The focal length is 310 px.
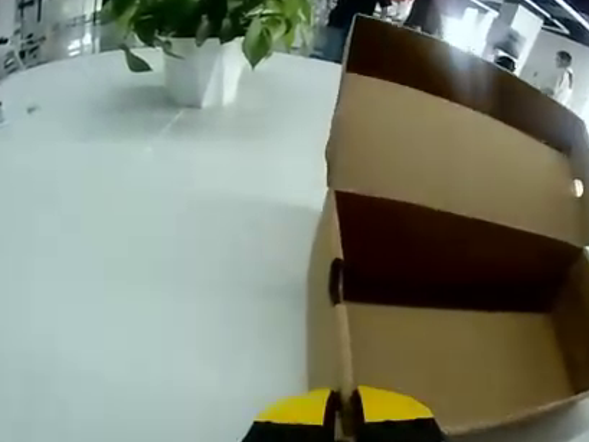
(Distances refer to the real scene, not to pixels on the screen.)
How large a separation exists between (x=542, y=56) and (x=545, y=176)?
6.057 meters

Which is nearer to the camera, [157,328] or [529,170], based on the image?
[157,328]

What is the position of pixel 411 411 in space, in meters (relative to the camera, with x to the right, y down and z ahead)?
(0.035, 0.060, 0.077)

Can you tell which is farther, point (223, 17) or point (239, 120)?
point (239, 120)

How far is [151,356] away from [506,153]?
0.353 metres

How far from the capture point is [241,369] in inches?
7.42

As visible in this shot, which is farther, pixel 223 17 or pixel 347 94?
pixel 223 17

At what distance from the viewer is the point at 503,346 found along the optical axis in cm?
20.8

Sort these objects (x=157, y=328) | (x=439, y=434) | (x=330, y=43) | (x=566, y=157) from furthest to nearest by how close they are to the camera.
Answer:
(x=330, y=43) > (x=566, y=157) > (x=157, y=328) > (x=439, y=434)

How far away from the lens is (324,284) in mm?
159

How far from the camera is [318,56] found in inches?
103.35

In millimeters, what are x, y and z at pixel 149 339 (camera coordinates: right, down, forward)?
(-110, 81, 193)

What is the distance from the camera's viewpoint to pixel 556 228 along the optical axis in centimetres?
22.1

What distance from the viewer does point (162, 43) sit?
380 millimetres

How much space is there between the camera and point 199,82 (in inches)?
18.04

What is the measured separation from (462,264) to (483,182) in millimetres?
76

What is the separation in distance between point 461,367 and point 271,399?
15.1 cm

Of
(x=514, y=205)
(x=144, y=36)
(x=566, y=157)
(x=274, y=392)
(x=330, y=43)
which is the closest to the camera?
(x=274, y=392)

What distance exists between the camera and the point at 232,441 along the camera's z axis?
0.150 m

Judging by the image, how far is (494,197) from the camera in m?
0.224

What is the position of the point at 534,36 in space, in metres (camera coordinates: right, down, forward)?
(4.357, -3.858, 3.698)

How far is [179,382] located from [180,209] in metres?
0.174

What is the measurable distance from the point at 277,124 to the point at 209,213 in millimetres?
237
